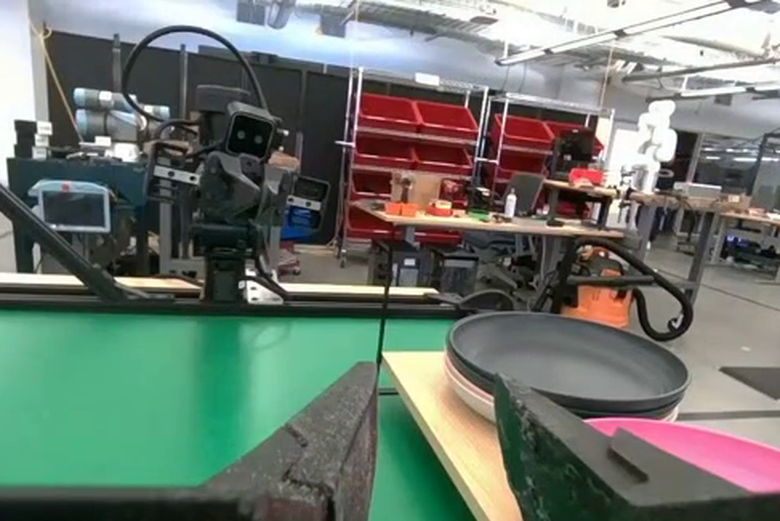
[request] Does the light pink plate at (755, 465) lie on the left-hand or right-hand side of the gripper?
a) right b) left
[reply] a
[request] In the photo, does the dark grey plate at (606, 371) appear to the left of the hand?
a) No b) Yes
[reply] a
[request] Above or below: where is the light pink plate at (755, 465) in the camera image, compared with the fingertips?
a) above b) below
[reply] b
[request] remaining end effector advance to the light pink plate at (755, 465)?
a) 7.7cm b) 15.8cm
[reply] b
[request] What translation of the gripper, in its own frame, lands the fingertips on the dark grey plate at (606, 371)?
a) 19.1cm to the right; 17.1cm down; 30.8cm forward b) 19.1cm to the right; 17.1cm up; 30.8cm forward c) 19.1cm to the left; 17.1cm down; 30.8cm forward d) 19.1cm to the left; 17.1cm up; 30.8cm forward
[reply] a
